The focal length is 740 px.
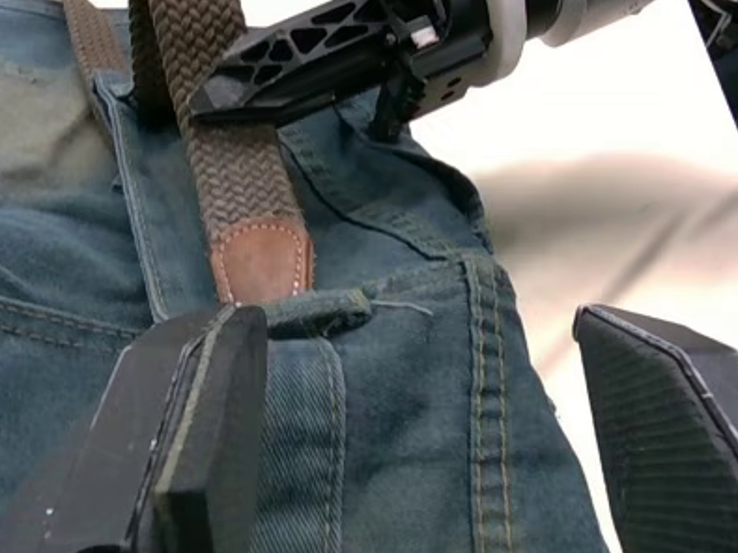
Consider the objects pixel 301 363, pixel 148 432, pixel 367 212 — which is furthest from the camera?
pixel 367 212

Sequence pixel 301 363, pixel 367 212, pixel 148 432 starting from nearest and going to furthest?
pixel 148 432
pixel 301 363
pixel 367 212

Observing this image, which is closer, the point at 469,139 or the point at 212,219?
the point at 212,219

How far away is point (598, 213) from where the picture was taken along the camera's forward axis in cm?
33.0

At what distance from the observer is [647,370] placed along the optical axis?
0.076 metres

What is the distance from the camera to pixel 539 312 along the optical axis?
27.6 cm

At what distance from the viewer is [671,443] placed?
71 mm

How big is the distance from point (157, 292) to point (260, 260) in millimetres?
35

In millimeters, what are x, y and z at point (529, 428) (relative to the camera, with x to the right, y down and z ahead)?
(46, 44, 213)

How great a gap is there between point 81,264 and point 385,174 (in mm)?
119

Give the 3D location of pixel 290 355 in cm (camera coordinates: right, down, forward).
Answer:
(-2.2, 2.2, 20.6)

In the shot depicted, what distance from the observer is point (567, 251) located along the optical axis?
306mm

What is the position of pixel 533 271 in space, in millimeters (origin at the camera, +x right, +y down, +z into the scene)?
(65, -2, 294)

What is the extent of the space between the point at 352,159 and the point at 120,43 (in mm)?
156

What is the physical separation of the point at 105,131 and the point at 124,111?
0.012 m

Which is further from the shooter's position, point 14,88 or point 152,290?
point 14,88

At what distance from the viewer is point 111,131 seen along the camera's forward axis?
0.992ft

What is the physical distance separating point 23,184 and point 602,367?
250 mm

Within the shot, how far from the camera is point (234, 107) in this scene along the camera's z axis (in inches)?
10.31

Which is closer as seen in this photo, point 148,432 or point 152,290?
point 148,432

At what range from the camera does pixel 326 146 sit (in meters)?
0.304

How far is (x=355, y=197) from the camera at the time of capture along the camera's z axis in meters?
0.286

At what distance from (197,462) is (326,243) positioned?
0.210 metres
